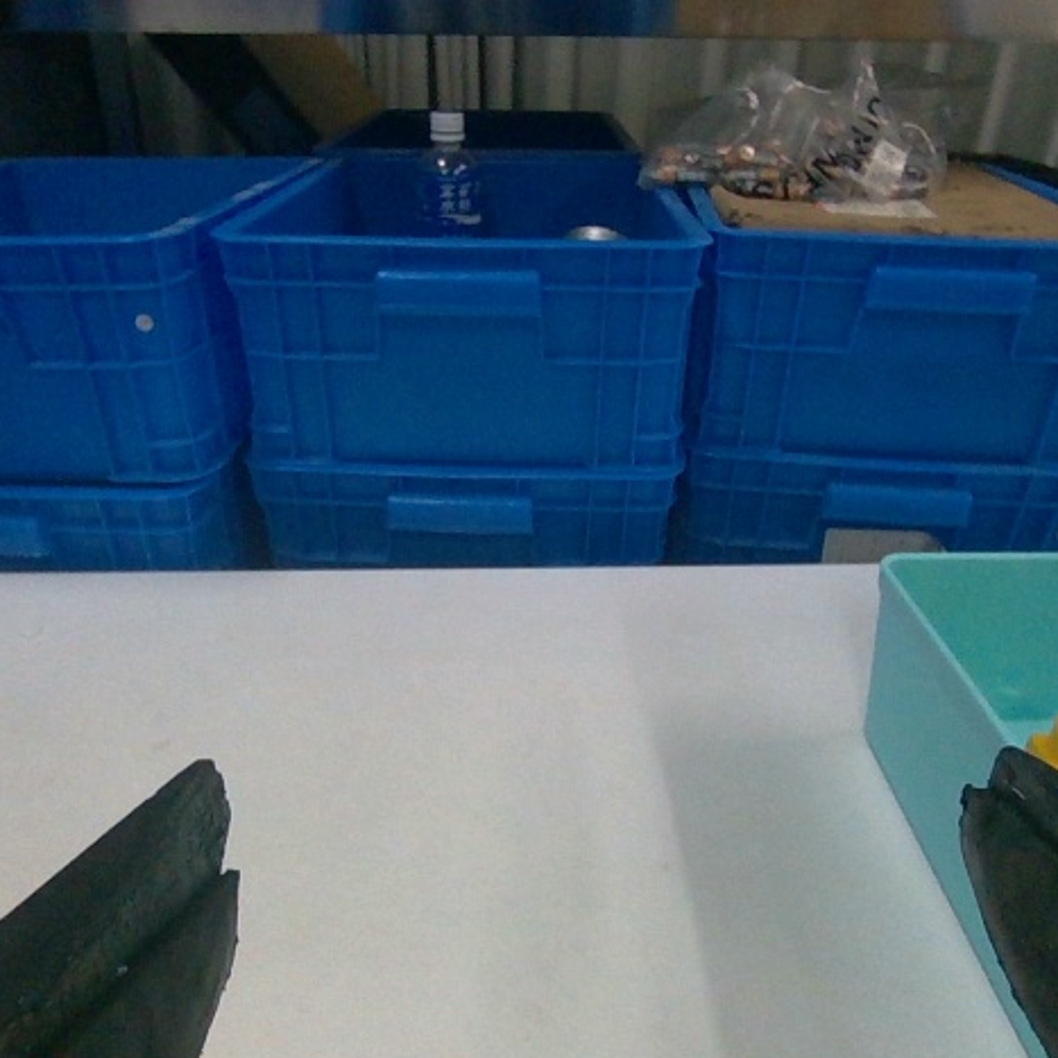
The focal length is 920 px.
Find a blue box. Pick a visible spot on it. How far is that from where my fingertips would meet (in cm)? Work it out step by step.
Where the fingertips would meet: pixel (607, 774), depth: about 10.0 cm
Blue box: pixel (522, 350), depth: about 60.0 cm
Ahead = object depth - fingertip depth = 60.0 - 10.0 = 50.0 cm
Right of the fingertips: about -1.2 cm
Down from the fingertips: about -16.5 cm
Straight-line distance = sqrt(ahead^2 + right^2 + down^2) = sqrt(50.0^2 + (-1.2)^2 + (-16.5)^2) = 52.7 cm
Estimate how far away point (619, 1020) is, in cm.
34.3
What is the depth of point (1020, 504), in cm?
68.1
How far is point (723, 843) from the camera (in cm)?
41.9
